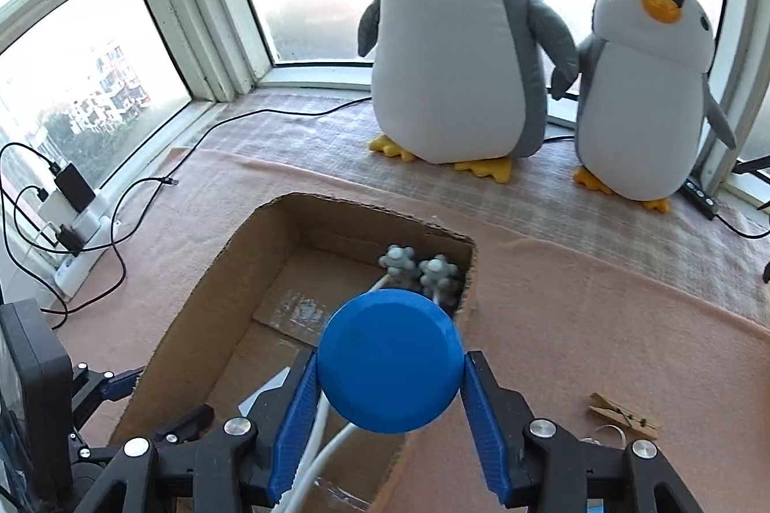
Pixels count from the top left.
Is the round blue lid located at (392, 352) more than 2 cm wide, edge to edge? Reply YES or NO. YES
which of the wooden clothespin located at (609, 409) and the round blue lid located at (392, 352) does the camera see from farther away It would be the wooden clothespin.
